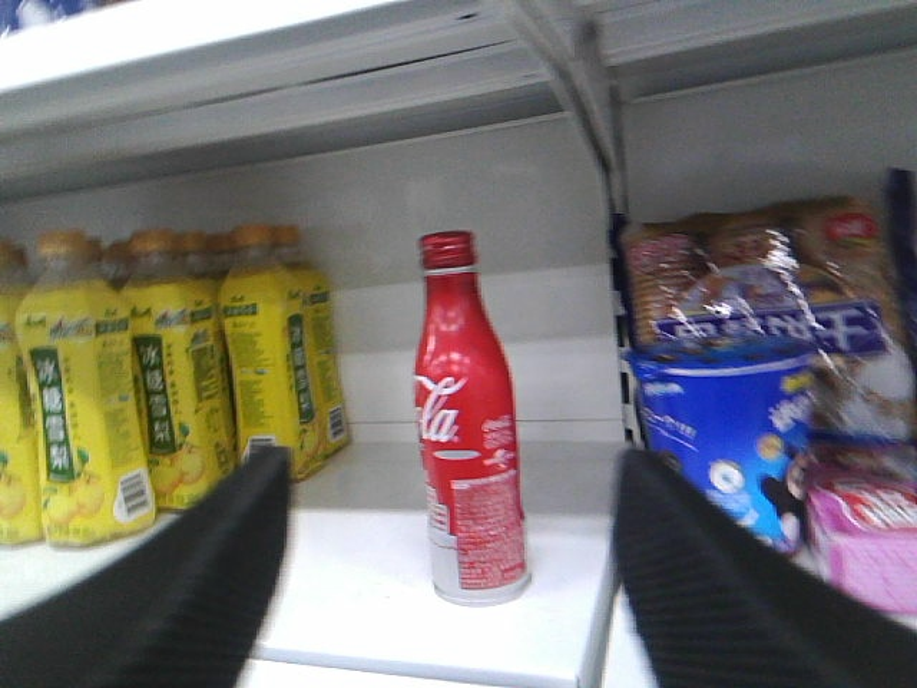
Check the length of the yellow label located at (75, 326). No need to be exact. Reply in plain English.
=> It's about 17 centimetres long.
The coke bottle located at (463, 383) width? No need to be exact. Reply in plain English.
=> Probably around 5 centimetres.
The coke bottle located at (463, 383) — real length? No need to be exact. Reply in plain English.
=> Roughly 19 centimetres.
